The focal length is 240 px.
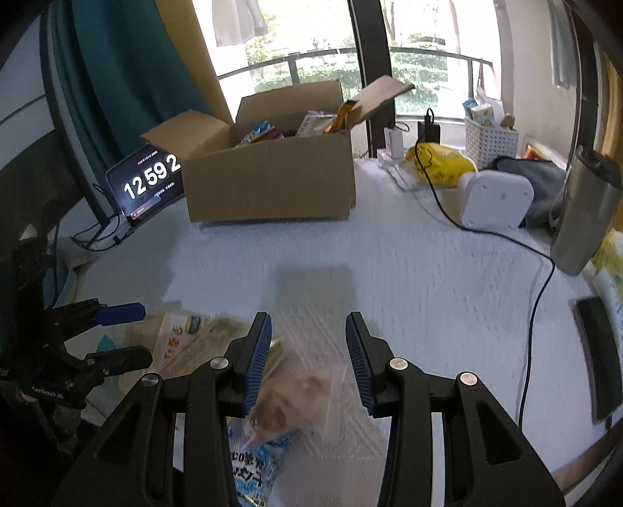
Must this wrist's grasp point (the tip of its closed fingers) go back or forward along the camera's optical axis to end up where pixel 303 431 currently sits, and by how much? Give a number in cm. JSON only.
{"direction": "forward", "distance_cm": 3.1}

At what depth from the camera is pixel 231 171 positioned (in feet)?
1.06

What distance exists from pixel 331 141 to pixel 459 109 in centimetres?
212.1

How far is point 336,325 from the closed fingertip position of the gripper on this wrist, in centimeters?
11.1

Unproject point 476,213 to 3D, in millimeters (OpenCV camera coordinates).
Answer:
(220, -56, 253)

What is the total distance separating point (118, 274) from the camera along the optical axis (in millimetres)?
360

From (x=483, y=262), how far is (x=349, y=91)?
1.88m

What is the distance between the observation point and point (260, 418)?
0.467 feet

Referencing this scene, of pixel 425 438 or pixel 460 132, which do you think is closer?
pixel 425 438

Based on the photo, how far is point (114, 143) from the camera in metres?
0.49

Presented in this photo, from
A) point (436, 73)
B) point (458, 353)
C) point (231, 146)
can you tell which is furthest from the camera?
point (436, 73)

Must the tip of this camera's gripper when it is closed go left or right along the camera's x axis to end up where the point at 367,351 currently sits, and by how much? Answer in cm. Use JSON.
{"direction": "right", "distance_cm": 2.2}

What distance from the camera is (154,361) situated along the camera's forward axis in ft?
0.63

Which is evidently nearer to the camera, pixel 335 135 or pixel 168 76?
pixel 335 135

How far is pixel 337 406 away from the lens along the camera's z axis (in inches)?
6.76

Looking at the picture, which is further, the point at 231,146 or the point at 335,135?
the point at 231,146

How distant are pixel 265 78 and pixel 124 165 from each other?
163.3 centimetres

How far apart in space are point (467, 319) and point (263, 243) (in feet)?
0.93

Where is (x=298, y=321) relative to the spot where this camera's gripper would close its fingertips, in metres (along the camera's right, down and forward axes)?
(-0.010, 0.031, 0.114)

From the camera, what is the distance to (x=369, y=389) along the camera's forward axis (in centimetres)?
7.2

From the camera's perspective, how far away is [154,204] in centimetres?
49.5

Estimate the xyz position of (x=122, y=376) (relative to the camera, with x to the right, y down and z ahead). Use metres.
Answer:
(-0.196, 0.128, 0.174)

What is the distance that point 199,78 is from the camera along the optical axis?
0.41m

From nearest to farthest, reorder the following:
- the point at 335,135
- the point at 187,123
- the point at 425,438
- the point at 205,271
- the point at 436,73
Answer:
the point at 425,438 → the point at 335,135 → the point at 205,271 → the point at 187,123 → the point at 436,73

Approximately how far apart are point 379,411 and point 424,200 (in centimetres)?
36.2

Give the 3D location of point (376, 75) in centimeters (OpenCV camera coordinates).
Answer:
(16.0, -41.8, 42.4)

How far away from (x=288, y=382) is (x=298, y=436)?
5.0 centimetres
